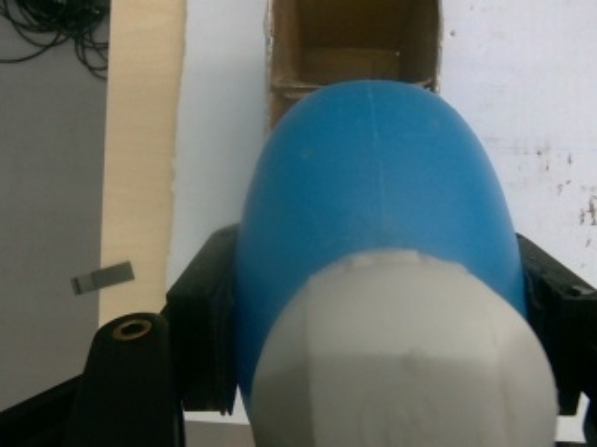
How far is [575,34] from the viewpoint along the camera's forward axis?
38.9cm

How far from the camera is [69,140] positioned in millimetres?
1109

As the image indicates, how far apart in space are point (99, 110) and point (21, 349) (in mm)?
674

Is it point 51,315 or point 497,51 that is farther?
point 51,315

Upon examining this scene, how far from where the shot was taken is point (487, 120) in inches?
15.65

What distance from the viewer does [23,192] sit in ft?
3.68

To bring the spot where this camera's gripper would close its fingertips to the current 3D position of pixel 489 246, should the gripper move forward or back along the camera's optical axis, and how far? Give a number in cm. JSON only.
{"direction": "back", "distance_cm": 3.8}

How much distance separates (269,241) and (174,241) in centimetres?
37.7

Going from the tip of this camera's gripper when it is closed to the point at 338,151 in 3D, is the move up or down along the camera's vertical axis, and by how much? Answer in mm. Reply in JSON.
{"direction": "up", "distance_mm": 22}

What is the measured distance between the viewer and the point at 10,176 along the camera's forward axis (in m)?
1.12

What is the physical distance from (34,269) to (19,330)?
171 millimetres

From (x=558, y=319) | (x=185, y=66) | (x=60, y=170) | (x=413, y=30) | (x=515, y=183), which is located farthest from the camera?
(x=60, y=170)

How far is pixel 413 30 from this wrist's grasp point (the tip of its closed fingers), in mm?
269

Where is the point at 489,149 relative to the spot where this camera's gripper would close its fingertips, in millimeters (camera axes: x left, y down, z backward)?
(-177, -82, -285)

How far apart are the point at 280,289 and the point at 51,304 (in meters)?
1.25

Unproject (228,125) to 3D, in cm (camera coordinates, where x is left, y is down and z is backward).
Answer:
(7.2, -10.2, -42.5)

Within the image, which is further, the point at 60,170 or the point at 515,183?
the point at 60,170

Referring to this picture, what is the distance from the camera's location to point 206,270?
82 millimetres

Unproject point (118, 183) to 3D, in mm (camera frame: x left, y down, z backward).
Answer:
(193, -43, -448)

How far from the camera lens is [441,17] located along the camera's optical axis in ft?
0.77

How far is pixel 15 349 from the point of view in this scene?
112.7 centimetres

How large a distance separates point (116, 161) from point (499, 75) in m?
0.41

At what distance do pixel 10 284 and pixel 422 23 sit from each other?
4.078ft

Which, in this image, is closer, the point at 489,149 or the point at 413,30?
the point at 413,30

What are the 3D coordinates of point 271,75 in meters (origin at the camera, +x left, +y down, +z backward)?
(0.016, -0.092, -0.252)

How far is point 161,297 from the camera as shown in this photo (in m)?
0.44

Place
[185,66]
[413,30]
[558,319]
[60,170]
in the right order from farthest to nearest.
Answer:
[60,170] → [185,66] → [413,30] → [558,319]
